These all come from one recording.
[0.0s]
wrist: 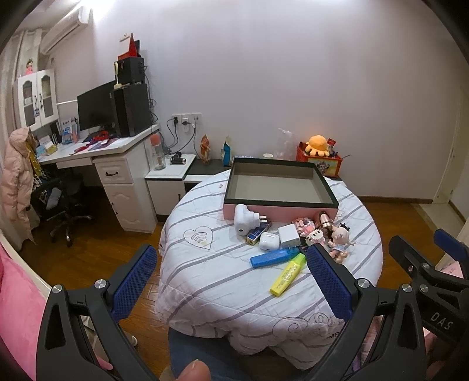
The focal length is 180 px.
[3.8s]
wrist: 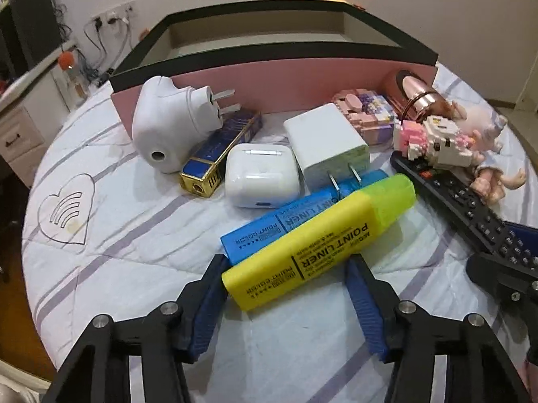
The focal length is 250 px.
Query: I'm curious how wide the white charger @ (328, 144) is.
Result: Approx. 3.8 cm.
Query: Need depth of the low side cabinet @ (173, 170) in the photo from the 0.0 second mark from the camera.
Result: Approx. 125.8 cm.
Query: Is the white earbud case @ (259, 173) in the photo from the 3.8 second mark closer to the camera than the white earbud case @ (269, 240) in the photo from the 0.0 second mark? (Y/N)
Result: Y.
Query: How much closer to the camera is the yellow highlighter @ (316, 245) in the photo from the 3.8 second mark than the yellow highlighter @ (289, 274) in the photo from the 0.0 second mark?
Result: 18.7 cm.
